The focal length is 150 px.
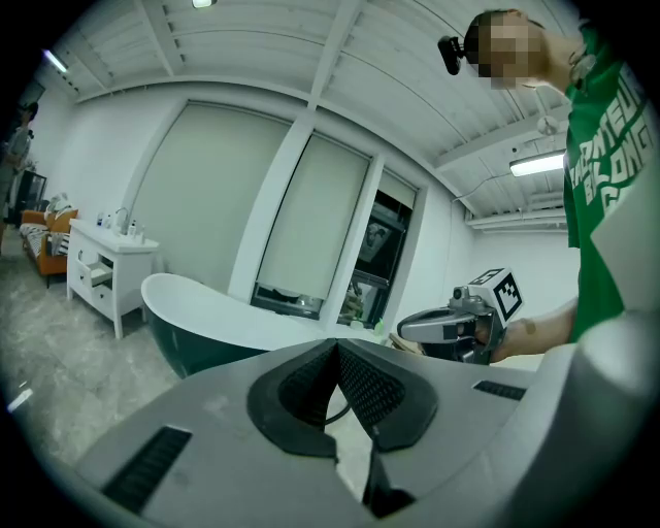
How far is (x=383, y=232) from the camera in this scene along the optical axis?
1.99 m

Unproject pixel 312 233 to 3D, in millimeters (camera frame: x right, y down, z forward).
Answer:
(-210, -324, 1606)

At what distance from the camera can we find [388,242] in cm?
202.2

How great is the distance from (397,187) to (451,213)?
3.186ft

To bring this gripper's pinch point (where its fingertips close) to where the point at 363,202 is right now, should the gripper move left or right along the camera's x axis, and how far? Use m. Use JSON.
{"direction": "right", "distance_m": 0.317}

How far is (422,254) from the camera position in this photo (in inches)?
71.90

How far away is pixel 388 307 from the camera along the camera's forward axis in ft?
6.30

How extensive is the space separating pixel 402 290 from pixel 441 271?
74.8 cm

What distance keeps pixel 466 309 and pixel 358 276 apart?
171.6cm

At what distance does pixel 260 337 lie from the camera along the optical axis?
3.034ft

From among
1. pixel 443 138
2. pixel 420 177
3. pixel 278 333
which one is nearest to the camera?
pixel 278 333

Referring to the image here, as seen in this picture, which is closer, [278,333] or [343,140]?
[278,333]

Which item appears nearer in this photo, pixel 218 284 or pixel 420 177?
pixel 218 284

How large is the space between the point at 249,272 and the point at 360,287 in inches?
52.65

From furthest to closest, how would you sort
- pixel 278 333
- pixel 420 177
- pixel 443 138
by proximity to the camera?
1. pixel 420 177
2. pixel 443 138
3. pixel 278 333

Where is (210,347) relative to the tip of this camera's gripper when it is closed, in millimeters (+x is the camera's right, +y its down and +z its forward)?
(-648, 380, 529)

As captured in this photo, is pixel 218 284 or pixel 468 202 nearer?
pixel 218 284

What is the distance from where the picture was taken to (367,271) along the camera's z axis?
6.426 feet

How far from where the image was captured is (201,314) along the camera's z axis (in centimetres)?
99.4

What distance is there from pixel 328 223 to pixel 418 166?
1438 mm

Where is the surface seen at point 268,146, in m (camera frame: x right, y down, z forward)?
(-0.700, -1.279, 1.389)

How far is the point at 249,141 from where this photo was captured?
1316 mm

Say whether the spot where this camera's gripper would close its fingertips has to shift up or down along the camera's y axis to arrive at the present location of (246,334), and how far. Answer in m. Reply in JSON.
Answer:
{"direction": "down", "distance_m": 0.416}

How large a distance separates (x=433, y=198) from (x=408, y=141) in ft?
2.73

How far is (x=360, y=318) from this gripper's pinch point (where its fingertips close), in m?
2.09

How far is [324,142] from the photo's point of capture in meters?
1.55

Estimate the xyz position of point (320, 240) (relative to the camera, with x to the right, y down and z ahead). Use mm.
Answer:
(-136, -251, 1634)
